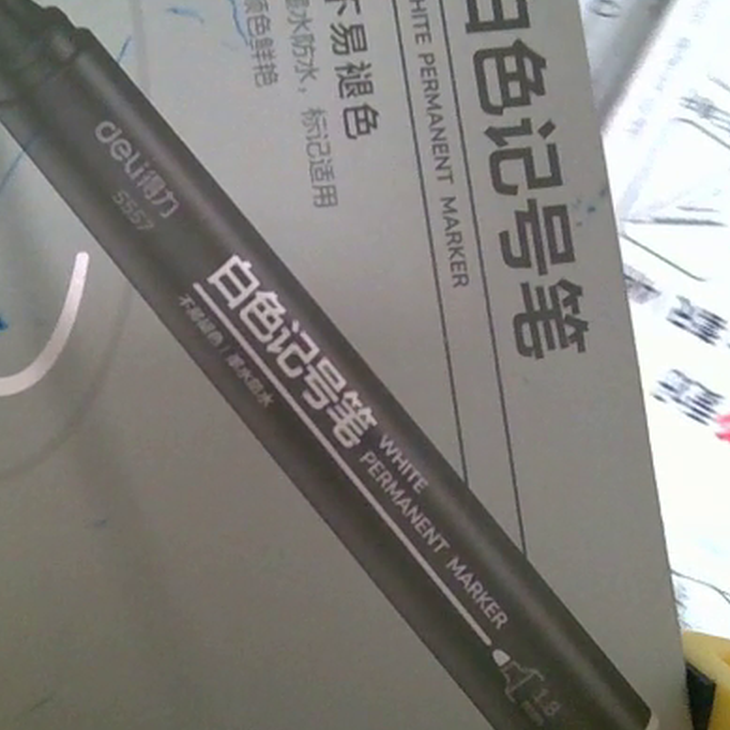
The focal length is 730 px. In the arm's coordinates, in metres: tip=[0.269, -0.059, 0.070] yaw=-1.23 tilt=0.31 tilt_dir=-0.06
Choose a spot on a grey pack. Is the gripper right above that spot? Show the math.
Grey pack: pixel (164, 603)
Spot straight below the gripper: (313, 664)
Error right in the picture ≈ -0.018 m
Error up in the picture ≈ 0.016 m
Picture right, in the arm's axes = (cos(yaw), sin(yaw)) = (cos(-1.23), sin(-1.23)) = (0.334, -0.942)
Picture up, in the arm's axes = (-sin(yaw), cos(yaw)) = (0.942, 0.334)
Move = error right × picture right + error up × picture up = -0.018 × (0.334, -0.942) + 0.016 × (0.942, 0.334) = (0.009, 0.022) m
New position = tip + move = (0.269, -0.059) + (0.009, 0.022) = (0.278, -0.037) m
Distance to move = √(0.009² + 0.022²) = 0.024 m
Lined up (within 0.02 m)? 0.024 ≥ 0.02, so no
